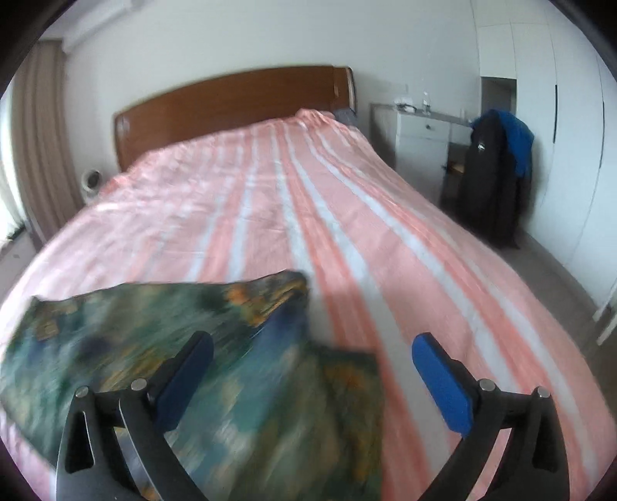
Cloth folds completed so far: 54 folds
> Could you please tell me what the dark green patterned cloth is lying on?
On the bed.
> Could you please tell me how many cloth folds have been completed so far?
54 folds.
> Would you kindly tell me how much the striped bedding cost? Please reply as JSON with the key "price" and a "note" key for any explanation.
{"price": null, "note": "I'm sorry, the price can't be told from the photo."}
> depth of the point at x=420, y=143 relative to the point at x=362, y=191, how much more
0.70 m.
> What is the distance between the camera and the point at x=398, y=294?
0.30 m.
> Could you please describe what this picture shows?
A gripper's two jaws with blue pads are seen in front of a bedroom scene, with a bed, a patterned cloth, pale cabinets and dark clothing hanging at the right.
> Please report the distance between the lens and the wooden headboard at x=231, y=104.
1.29 m.
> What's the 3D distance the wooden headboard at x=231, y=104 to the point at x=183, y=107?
0.36 m.
